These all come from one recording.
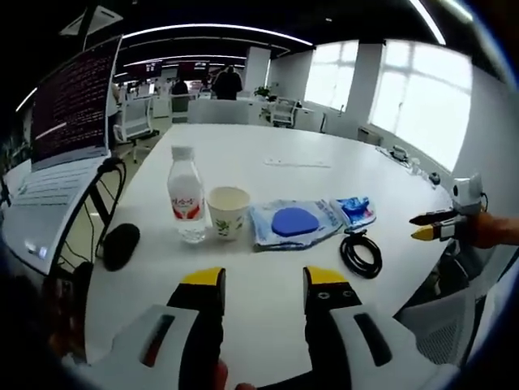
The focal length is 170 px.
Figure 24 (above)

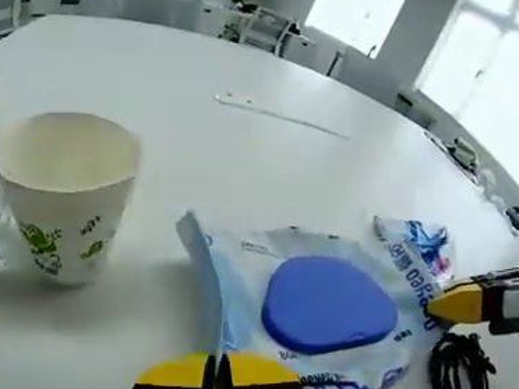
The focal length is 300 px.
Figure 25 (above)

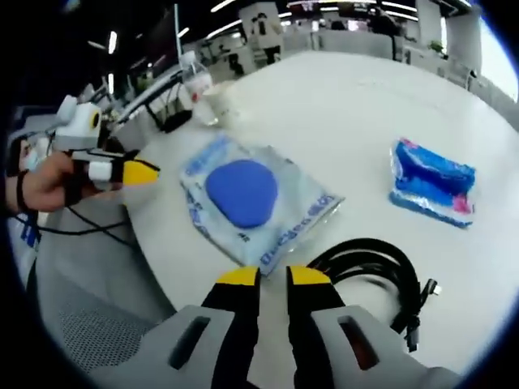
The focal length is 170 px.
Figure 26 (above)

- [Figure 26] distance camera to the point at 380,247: 11.9 cm.
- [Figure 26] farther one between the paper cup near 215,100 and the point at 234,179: The paper cup near 215,100.
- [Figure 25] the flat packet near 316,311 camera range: 16.2 cm.
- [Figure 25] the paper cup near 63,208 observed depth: 9.8 cm.
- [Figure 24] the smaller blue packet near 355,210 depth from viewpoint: 41.0 cm.
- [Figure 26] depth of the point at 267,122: 29.6 cm.
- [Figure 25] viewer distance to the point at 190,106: 38.1 cm.
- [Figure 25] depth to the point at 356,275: 20.2 cm.
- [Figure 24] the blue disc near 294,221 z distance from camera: 35.7 cm.
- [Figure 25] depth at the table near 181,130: 32.3 cm.
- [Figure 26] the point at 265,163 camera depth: 21.4 cm.
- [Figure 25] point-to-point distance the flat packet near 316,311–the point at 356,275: 5.5 cm.
